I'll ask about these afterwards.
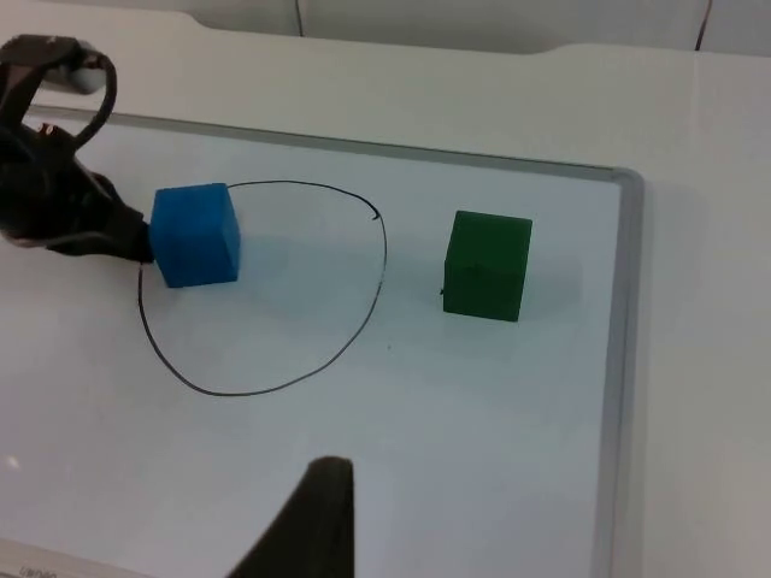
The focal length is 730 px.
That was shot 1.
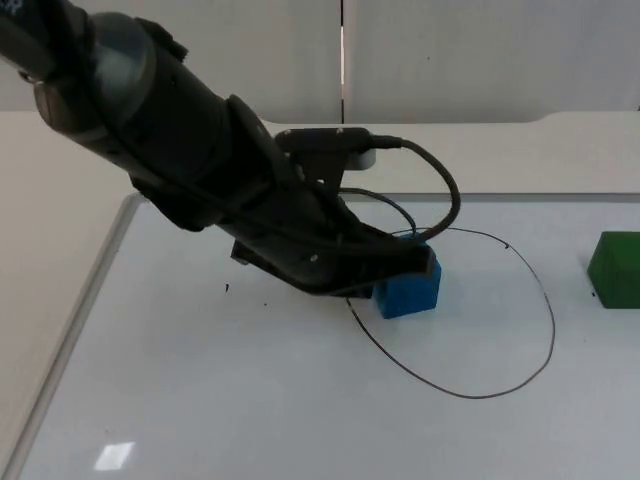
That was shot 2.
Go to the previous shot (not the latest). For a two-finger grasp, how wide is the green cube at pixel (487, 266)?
Probably around 4.9 centimetres.
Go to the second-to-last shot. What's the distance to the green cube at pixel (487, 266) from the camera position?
Looks like 44.5 centimetres.
